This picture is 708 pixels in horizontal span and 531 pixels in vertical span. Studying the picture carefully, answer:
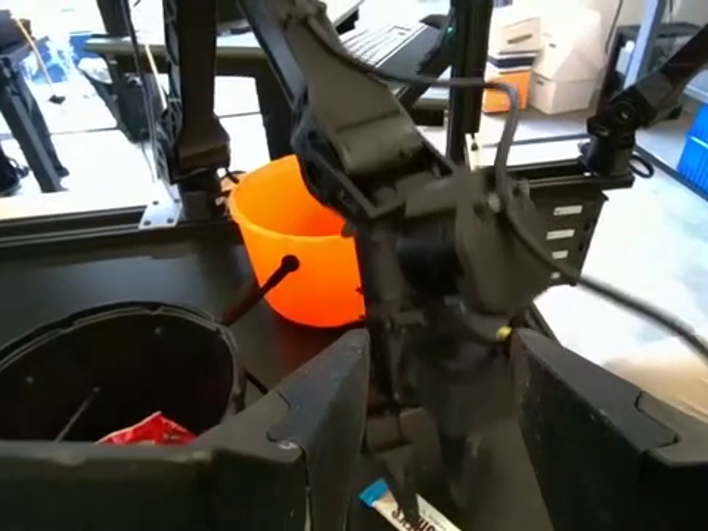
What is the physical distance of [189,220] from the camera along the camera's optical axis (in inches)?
25.74

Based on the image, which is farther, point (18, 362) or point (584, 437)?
point (18, 362)

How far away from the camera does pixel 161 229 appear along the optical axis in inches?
25.52

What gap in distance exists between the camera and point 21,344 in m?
0.329

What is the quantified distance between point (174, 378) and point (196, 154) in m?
0.307

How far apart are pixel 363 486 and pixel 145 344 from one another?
0.199m

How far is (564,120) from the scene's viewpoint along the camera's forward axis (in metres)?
2.932

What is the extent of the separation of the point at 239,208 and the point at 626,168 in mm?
576

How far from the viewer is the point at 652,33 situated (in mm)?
2200

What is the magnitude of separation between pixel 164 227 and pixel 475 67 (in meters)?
0.448

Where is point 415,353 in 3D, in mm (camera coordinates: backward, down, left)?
(-284, 53, -37)

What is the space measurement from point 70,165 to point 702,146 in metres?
3.248

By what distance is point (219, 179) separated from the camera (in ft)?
2.118

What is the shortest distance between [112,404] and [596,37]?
327.7 cm

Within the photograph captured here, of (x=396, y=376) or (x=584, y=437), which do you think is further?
(x=396, y=376)

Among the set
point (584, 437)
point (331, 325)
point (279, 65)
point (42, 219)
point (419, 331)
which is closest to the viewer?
point (584, 437)

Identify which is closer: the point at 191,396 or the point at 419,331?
the point at 419,331

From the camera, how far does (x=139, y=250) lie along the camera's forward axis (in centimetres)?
63.8

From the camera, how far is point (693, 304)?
1596 millimetres

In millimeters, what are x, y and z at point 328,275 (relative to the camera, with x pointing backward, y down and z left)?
(-431, 9, 22)

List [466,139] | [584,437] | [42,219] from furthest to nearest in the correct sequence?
[42,219], [466,139], [584,437]

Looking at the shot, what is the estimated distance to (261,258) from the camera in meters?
0.443

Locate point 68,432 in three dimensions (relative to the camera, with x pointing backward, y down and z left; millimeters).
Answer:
(-366, 126, 213)
